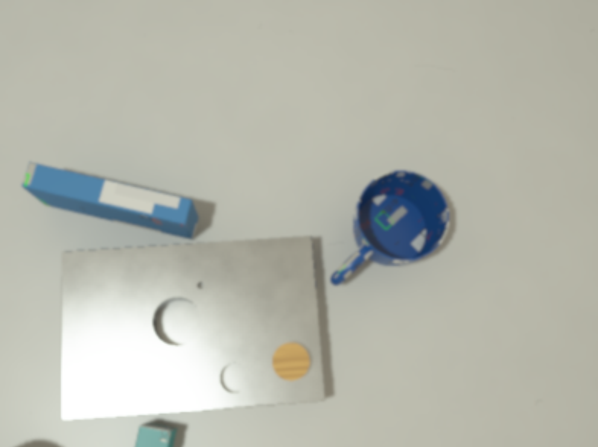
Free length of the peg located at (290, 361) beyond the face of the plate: 1.0 cm
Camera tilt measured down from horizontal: 78 deg
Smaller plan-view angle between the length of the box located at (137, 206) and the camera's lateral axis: 13 deg
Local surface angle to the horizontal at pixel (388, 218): 0 deg
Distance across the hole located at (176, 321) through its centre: 3.8 cm
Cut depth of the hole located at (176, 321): 2.3 cm
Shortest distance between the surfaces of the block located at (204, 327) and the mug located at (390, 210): 1.2 cm
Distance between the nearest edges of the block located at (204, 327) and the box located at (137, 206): 0.9 cm
